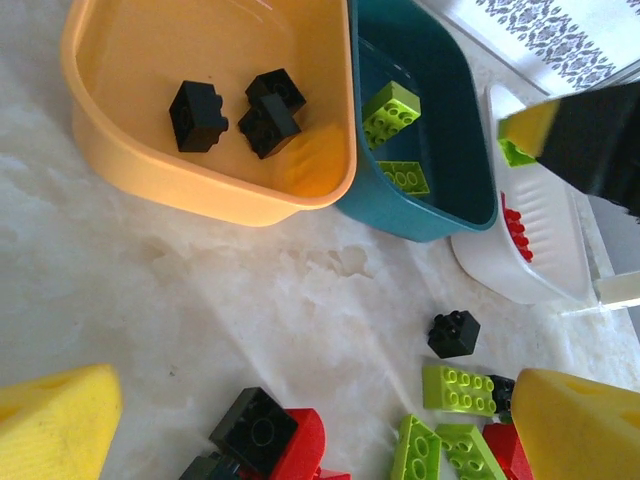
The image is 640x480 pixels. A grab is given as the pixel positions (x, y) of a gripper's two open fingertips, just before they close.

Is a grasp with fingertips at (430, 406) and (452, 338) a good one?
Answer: No

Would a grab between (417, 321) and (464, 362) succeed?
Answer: Yes

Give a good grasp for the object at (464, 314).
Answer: [[435, 360], [450, 309]]

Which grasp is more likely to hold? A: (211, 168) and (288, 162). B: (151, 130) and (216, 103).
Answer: B

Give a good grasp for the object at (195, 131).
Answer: [[145, 99], [235, 150]]

